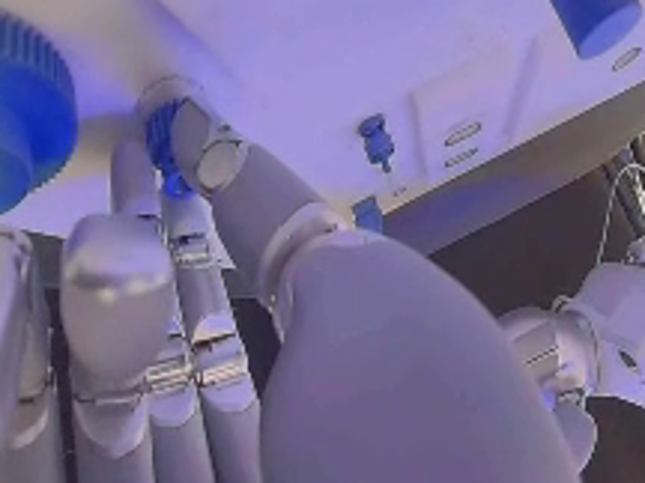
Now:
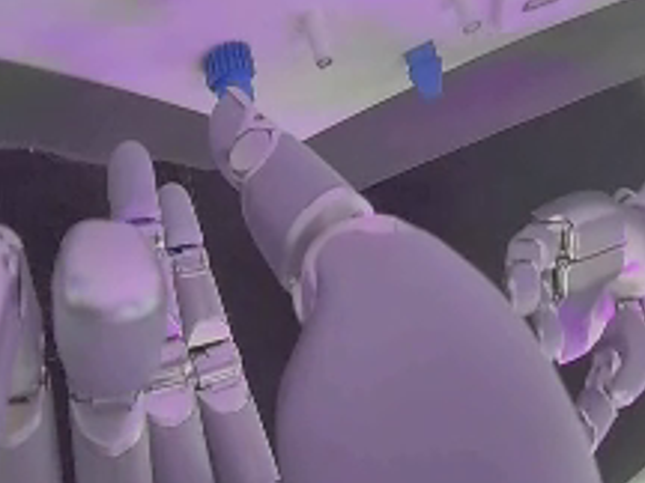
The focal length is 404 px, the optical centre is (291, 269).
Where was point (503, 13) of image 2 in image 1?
[428, 171]
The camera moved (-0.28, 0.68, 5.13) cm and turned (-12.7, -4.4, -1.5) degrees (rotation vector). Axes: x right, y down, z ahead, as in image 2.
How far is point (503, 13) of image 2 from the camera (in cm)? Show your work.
Match in image 1: (428, 171)
Lens distortion: too large to triangulate
Depth by eye ≈ 18.6 cm
